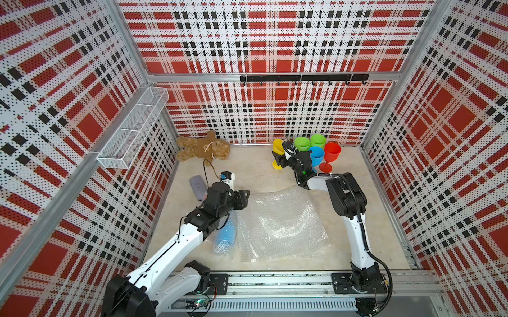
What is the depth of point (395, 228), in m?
0.915
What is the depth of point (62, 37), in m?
0.546
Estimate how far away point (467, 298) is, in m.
0.650
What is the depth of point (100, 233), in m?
0.665
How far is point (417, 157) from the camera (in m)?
0.850
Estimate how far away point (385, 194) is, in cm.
106.4
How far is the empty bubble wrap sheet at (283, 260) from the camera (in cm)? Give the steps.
Opposite edges: (241, 262), (325, 258)
Physical size ≈ 35.6 cm
Size in the image = sqrt((325 - 241)^2 + (262 - 258)^2) = 84 px
Focal length ≈ 190 px
Distance = focal length * physical size / size in the image = 190 * 35.6 / 84 = 80.5 cm
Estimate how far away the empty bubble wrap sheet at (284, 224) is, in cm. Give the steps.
Opposite edges: (281, 187), (286, 261)
Physical size ≈ 34.5 cm
Size in the image = sqrt((286 - 281)^2 + (261 - 187)^2) = 74 px
Distance = focal length * physical size / size in the image = 190 * 34.5 / 74 = 88.6 cm
